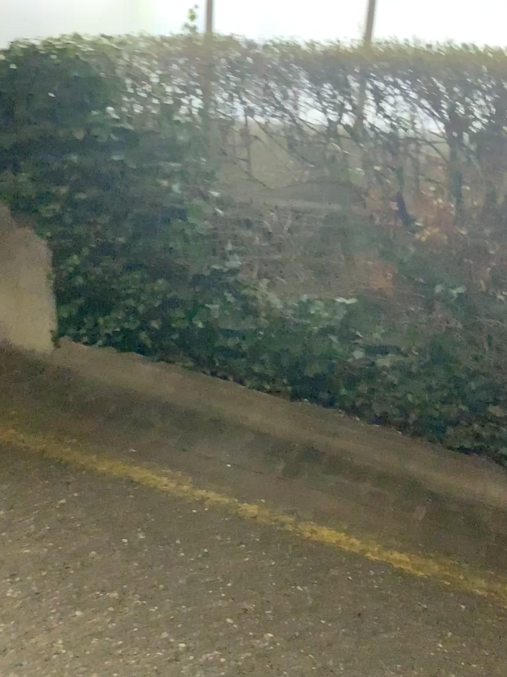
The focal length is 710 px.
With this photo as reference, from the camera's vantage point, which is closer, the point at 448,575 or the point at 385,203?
the point at 448,575

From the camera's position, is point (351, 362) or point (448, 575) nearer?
point (448, 575)

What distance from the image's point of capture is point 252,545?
7.44 feet

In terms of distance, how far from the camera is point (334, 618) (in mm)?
1998

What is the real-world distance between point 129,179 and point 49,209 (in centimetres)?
47

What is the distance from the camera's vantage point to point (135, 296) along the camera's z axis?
3130 mm

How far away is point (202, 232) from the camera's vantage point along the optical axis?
9.70 ft

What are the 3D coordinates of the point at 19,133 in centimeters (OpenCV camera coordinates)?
(-103, -91, 318)

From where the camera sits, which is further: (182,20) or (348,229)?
(182,20)

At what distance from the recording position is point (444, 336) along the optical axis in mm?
2697

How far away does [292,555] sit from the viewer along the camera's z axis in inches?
88.3

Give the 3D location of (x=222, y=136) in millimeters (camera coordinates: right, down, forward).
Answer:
(-118, -764, 2709)

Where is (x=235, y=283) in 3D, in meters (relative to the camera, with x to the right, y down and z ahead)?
(-0.08, -0.24, 3.05)

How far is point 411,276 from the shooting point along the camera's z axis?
2726 mm

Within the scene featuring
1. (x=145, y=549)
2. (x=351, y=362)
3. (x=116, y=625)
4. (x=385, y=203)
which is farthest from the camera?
(x=351, y=362)

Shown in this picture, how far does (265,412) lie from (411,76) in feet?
4.71

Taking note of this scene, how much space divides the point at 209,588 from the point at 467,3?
276 centimetres

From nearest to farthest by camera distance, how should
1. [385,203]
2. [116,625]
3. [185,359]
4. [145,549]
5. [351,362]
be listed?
[116,625] < [145,549] < [385,203] < [351,362] < [185,359]

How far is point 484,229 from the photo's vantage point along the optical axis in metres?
2.55

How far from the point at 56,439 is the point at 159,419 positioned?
435 millimetres

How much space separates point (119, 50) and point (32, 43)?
0.48m

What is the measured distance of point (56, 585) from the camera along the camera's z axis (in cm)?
201

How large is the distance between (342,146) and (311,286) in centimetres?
64
